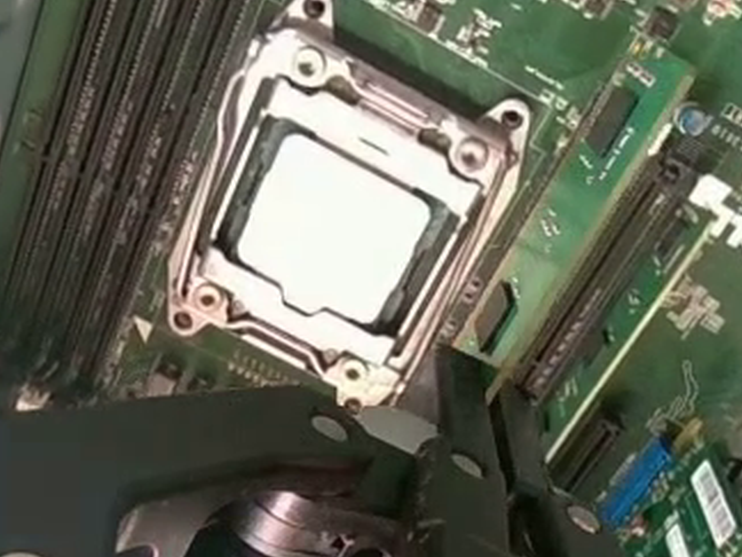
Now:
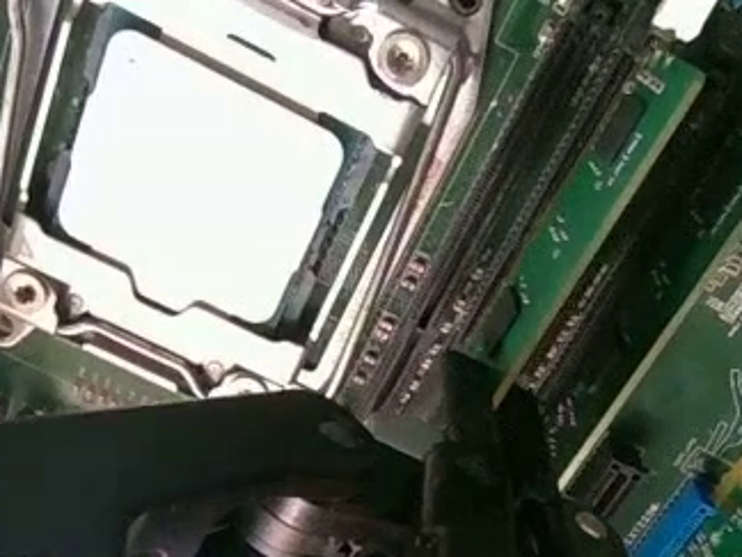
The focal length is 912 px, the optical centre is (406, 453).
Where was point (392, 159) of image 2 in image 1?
[461, 218]
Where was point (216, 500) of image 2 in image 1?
on the gripper
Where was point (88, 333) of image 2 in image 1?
[246, 327]
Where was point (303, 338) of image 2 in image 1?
[394, 333]
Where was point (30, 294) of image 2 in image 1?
[211, 300]
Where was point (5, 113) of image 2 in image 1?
[206, 181]
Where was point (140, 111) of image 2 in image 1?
[298, 183]
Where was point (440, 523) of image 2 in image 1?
on the gripper
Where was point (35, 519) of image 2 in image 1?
on the gripper
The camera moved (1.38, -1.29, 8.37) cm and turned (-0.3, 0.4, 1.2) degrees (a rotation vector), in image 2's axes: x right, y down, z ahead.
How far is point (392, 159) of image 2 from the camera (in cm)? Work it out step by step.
Match in image 1: (461, 218)
Lens distortion: small
Without the rotation = (461, 218) rotated by (0.3, -0.4, -1.2) degrees = (450, 212)
Disparity in x = 450 - 392 = 58 px
Pixels from centre = 450 - 406 = 44 px
Depth = (focal length * move right - pixels from centre * move ahead) / disparity = (912 * 1.38 - 44 * 8.37) / 58 = (1258.56 - 368.28) / 58 = 890.28 / 58 = 15.3 cm
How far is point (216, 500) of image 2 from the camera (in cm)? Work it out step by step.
Match in image 1: it moves with the camera, so can't triangulate
Estimated depth ≈ 10.0 cm
